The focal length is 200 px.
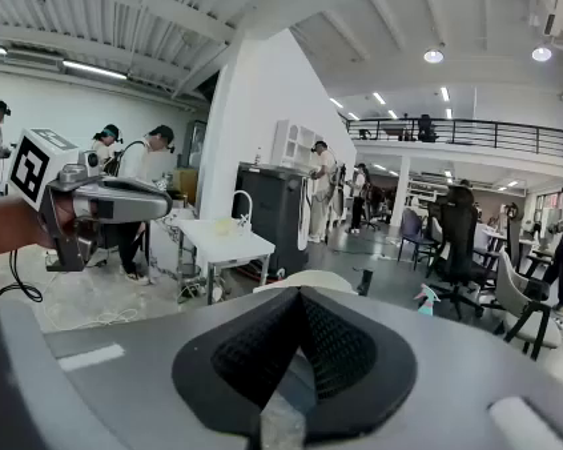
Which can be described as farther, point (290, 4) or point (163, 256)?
point (163, 256)

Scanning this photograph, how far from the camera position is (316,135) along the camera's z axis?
3.40 meters

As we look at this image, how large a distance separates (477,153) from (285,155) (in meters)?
5.52

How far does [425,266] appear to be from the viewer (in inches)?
106.97

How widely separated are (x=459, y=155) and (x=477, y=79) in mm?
2670

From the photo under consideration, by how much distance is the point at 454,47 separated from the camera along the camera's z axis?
326.9cm

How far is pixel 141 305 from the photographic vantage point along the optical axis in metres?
1.63

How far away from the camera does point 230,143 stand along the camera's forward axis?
68.33 inches

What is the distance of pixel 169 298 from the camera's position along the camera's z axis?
1.82 m

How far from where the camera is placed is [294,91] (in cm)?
301.4

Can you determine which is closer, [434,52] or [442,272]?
[442,272]

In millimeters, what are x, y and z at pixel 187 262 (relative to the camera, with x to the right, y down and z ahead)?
(-1020, 430, 2136)

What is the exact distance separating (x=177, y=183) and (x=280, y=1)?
8.044 ft

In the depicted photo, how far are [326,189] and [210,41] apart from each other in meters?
2.72

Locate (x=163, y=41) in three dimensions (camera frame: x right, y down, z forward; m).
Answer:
(-1.754, -2.433, 1.903)

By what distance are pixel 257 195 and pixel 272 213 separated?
22.6 cm

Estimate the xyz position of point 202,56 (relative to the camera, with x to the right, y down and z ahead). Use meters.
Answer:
(-1.223, -2.378, 2.227)

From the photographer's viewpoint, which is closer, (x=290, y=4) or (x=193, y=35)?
(x=290, y=4)

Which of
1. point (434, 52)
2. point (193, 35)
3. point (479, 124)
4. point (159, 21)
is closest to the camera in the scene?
point (159, 21)

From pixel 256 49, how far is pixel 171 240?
207.8cm

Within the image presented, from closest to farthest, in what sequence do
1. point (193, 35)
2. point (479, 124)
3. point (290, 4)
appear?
point (290, 4), point (193, 35), point (479, 124)

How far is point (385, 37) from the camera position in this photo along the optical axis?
422.9 centimetres

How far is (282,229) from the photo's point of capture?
73.21 inches
